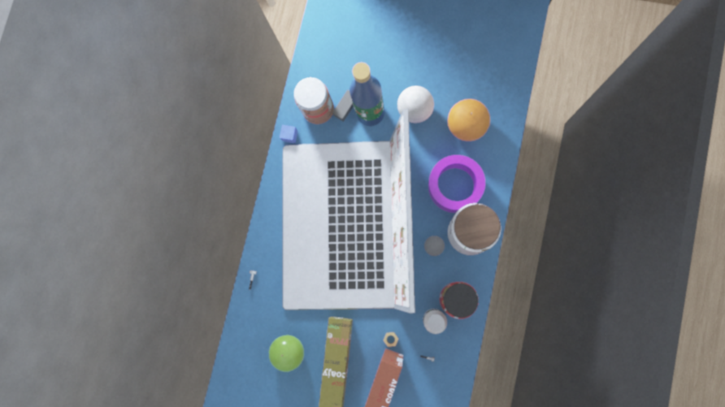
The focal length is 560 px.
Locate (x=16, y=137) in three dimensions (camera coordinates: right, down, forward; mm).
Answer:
(-503, -96, 811)

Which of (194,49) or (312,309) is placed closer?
(312,309)

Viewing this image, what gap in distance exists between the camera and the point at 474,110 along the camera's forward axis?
108.1 centimetres

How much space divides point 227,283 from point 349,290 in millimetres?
888

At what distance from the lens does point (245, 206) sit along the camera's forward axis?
1905 mm

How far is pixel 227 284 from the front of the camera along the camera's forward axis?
6.218 feet

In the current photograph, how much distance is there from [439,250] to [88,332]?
0.714 meters

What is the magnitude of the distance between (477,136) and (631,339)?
0.475 m

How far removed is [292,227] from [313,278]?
11.3 centimetres

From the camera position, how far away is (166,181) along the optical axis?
1296 millimetres

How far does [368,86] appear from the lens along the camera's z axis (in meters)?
0.989

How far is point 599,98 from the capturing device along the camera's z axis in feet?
5.328

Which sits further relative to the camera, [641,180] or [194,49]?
[194,49]

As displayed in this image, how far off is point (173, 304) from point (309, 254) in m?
0.556

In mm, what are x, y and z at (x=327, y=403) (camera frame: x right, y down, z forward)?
(-67, 380, 1060)

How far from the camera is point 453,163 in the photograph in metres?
1.097

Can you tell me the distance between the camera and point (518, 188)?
6.579 ft

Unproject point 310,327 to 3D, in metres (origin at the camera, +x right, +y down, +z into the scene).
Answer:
(-0.104, 0.250, 1.121)

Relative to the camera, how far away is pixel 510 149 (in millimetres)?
1140

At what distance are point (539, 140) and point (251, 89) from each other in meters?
1.036

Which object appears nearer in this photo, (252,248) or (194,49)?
(252,248)
